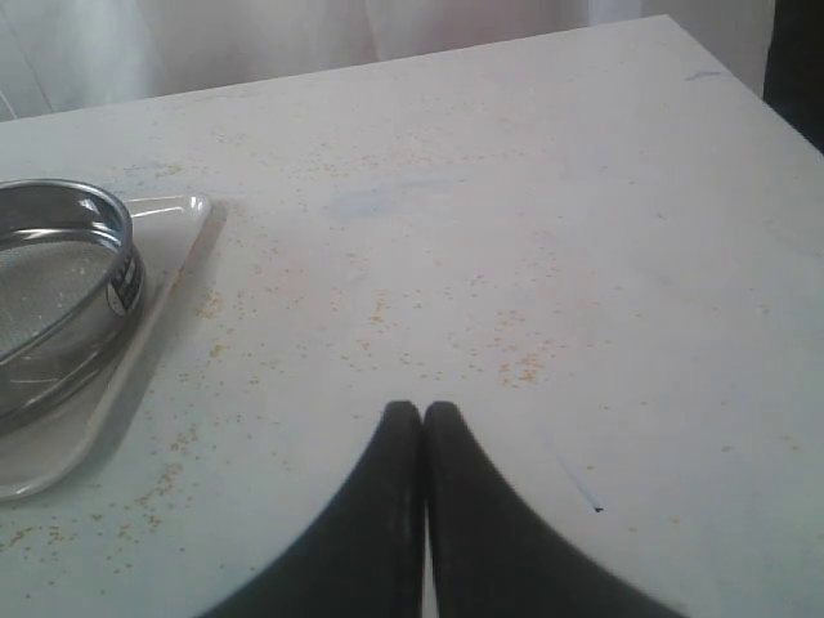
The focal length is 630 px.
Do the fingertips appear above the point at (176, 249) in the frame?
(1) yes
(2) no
2
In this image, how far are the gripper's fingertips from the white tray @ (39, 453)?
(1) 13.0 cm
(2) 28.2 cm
2
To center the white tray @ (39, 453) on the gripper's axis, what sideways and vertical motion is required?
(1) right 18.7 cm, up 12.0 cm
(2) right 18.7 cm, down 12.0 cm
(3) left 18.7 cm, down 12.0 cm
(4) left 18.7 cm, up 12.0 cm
3
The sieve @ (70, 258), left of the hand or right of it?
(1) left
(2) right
1
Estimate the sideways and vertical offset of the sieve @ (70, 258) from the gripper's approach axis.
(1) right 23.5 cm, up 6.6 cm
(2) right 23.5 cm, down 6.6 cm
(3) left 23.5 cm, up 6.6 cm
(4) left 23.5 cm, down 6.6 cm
4
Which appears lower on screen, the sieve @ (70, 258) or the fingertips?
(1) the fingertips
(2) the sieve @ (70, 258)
1
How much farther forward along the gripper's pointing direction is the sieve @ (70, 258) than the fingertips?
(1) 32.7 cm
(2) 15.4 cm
1
